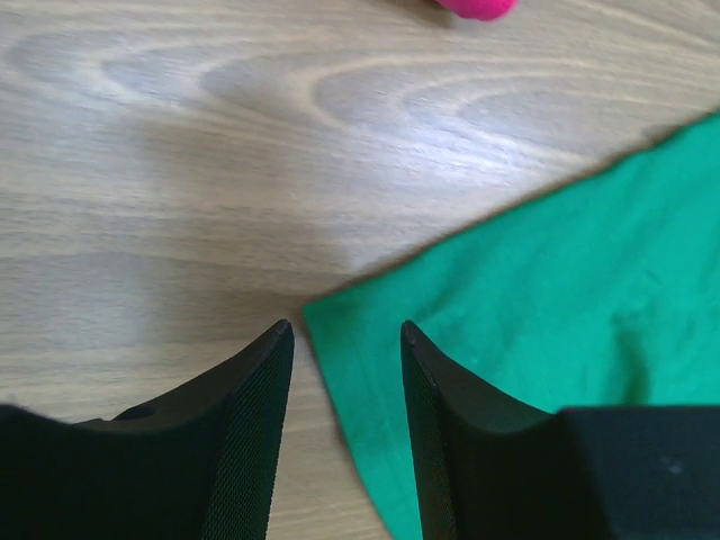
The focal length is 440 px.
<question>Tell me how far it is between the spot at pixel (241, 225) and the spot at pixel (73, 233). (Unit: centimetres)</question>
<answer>around 5.2 centimetres</answer>
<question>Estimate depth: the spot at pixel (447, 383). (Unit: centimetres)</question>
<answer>around 9.1 centimetres</answer>
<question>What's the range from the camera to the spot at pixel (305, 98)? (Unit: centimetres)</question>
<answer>around 14.9 centimetres</answer>
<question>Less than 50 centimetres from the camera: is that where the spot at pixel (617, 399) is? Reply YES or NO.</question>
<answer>YES</answer>
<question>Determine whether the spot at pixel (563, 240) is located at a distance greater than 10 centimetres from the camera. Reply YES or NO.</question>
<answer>YES</answer>
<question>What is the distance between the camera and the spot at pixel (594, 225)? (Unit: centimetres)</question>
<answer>around 19.8 centimetres</answer>
